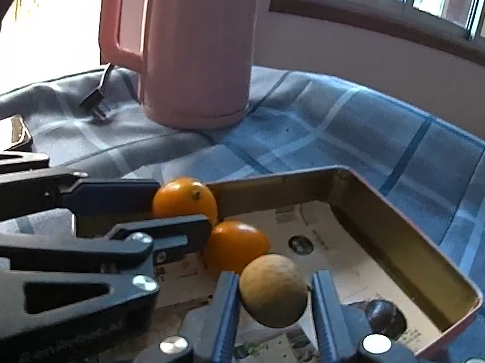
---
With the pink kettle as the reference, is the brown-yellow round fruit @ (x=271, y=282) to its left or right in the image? Right.
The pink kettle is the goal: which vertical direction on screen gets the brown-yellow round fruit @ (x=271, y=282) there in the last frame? Up.
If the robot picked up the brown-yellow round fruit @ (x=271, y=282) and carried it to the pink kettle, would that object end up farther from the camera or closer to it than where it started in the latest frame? Farther.
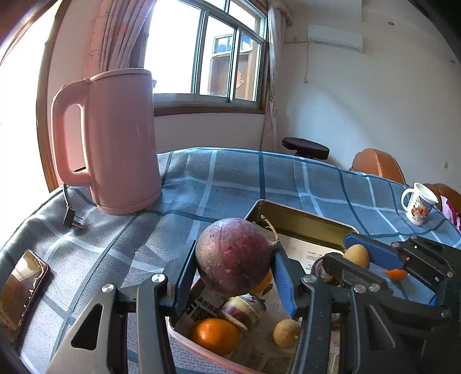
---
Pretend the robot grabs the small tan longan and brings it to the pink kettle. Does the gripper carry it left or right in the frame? Left.
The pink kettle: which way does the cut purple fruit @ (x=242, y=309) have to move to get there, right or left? Left.
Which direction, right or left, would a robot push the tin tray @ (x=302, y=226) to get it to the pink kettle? Left.
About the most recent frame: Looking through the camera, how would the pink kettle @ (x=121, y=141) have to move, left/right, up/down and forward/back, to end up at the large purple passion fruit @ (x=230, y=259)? 6.4 inches right, 4.6 inches down, 4.9 inches back.
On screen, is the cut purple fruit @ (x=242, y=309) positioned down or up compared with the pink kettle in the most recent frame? Down.
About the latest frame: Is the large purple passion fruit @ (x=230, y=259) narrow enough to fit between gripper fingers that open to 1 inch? No.
